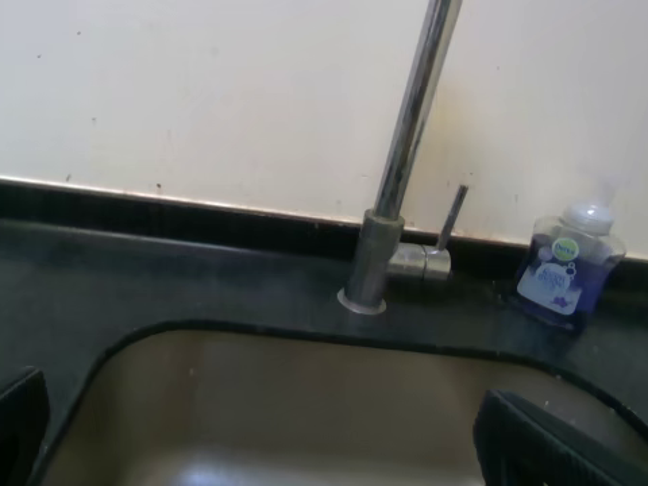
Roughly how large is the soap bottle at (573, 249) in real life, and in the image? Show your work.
True span ≈ 12.5 cm
Edge pixels: (536, 316), (598, 206)
Span in the image = √((598 - 536)² + (316 - 206)²) = 126 px
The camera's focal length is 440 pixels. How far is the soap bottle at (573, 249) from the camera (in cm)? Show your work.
Depth = focal length × true span / span in the image = 440 × 12.5 / 126 = 43.7 cm
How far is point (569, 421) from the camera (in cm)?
38.6
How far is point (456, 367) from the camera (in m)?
0.41
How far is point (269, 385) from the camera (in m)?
0.41
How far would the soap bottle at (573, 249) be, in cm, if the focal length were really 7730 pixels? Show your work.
Depth = focal length × true span / span in the image = 7730 × 12.5 / 126 = 766.9 cm
